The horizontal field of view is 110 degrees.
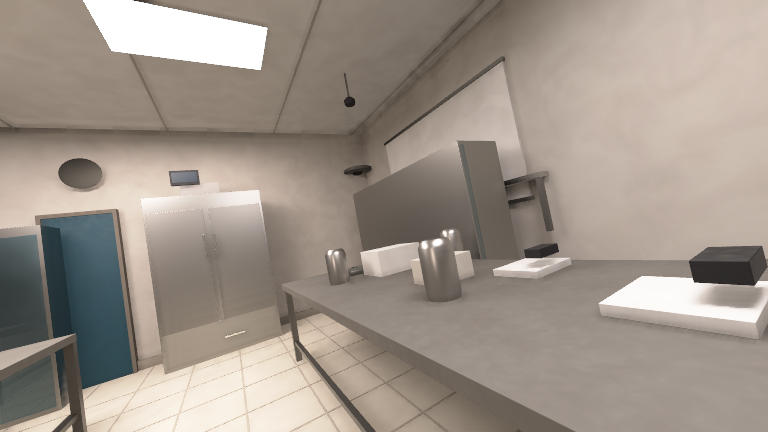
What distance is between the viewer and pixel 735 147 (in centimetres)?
162.7

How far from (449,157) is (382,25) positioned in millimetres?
1547

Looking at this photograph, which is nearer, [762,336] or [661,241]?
[762,336]

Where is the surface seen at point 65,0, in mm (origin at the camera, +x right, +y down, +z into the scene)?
(-2309, -1562, 1983)

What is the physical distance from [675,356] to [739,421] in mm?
203

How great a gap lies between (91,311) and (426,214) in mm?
4298

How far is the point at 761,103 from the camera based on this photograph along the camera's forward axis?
1531 millimetres

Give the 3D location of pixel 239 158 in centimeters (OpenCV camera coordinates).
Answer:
(-239.6, -95.3, 453.4)

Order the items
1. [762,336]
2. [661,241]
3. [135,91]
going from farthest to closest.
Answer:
[135,91], [661,241], [762,336]

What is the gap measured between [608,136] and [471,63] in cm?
167.7

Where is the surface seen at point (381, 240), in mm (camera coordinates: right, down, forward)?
(-36, 348, 3883)

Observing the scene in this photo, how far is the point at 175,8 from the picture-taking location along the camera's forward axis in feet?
7.210

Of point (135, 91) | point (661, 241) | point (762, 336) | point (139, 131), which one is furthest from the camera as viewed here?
point (139, 131)

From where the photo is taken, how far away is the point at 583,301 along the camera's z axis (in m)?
1.003

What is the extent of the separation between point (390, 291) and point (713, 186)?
2135 millimetres

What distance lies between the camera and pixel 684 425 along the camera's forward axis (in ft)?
1.418

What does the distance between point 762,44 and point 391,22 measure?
8.461ft

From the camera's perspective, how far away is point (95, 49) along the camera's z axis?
8.023ft

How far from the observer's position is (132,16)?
2.172 meters

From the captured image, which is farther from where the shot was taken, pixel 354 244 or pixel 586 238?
pixel 354 244

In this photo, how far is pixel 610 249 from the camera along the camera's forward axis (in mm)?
2225

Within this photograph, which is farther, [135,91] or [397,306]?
[135,91]

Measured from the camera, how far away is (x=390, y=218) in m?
3.596
